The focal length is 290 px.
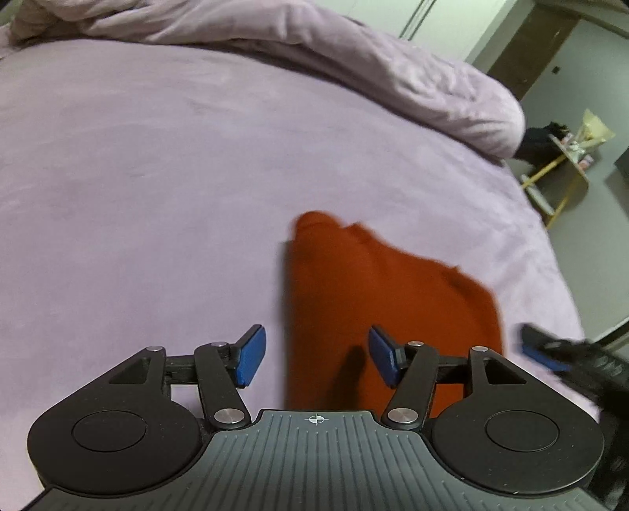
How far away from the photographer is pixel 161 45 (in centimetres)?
47.2

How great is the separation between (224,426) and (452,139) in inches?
32.59

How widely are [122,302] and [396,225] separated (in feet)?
1.018

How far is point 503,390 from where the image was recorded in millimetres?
63

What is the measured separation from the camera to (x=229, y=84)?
1.422ft

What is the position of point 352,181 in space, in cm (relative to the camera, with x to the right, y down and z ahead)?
(4.9, -10.5, 37.8)

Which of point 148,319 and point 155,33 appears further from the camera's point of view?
point 155,33

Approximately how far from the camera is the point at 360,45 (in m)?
0.518

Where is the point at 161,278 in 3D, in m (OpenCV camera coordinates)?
(-0.122, 0.014, 0.211)

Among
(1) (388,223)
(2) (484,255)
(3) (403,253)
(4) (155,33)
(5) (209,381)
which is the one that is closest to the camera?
(5) (209,381)

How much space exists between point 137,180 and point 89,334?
164 mm

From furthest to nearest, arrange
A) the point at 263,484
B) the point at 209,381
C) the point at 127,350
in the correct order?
the point at 127,350 → the point at 209,381 → the point at 263,484

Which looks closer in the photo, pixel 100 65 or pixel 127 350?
pixel 127 350

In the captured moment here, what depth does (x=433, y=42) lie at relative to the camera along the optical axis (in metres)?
1.435

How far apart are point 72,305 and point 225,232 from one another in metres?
0.152

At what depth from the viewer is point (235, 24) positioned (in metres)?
0.474

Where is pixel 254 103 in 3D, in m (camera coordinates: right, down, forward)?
(-0.097, -0.248, 0.414)

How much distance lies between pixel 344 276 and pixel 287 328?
0.200ft

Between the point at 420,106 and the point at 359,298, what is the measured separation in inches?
23.86

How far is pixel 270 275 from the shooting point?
25.1 cm

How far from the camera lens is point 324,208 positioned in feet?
1.065

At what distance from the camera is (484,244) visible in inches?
16.71

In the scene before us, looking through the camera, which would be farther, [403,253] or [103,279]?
[403,253]
